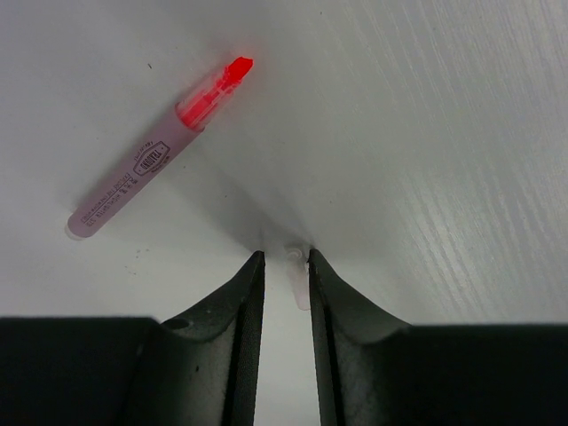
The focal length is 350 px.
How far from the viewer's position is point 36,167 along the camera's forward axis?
0.429ft

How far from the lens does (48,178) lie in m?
0.134

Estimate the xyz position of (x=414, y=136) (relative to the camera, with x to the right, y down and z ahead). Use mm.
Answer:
(39, -24, 107)

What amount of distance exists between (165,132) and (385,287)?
0.375 ft

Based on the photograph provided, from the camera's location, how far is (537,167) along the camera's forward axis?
111mm

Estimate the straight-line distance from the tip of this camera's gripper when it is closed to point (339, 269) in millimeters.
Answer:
25

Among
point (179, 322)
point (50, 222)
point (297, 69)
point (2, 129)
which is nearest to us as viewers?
point (179, 322)

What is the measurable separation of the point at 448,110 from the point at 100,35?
0.101 m

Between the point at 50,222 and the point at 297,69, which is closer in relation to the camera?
the point at 297,69

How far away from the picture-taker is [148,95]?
10.7 cm

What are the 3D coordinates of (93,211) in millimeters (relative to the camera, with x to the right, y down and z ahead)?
(-76, -1, 135)

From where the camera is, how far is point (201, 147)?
118 mm

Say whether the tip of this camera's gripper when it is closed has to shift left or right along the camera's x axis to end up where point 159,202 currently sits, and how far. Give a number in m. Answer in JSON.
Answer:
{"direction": "left", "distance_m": 0.049}

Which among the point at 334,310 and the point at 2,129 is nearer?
the point at 334,310

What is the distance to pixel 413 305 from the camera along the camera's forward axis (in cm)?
16.7

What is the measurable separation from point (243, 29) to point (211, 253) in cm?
9.4

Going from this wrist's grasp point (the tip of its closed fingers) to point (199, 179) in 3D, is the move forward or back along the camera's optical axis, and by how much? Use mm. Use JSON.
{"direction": "back", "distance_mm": 22}

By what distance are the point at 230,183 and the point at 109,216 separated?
0.052m

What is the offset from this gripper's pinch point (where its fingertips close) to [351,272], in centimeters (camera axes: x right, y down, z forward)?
(2.9, 0.7, 0.5)

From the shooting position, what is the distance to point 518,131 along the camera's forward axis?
0.103m

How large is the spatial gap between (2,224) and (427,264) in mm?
189

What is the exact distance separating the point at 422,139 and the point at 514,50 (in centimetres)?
3.2

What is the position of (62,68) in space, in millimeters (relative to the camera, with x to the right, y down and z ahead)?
(-68, -44, 104)

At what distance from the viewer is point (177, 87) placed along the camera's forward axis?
10.4cm

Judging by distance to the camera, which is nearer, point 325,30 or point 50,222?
point 325,30

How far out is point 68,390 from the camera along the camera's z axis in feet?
0.102

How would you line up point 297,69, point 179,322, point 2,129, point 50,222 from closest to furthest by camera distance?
1. point 179,322
2. point 297,69
3. point 2,129
4. point 50,222
